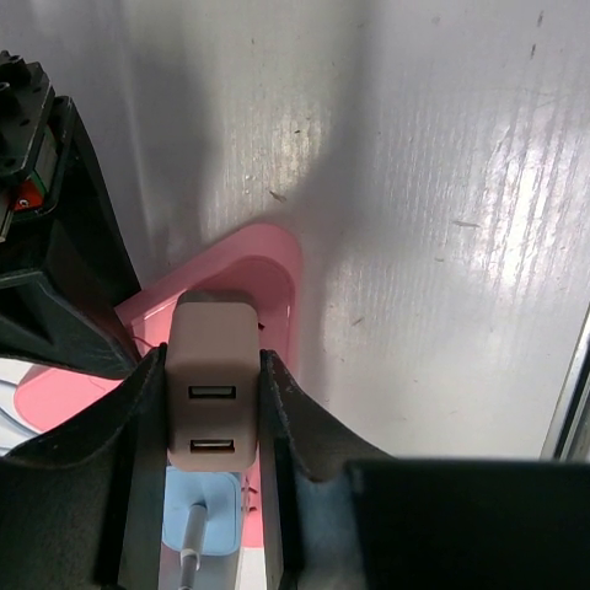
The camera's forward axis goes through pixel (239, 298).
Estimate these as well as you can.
Prompt: Output the position of the beige plug relative to the camera: x, y, z in cm, axes x right, y down, z forward.
Response: (-0.7, 1.8, 12.8)

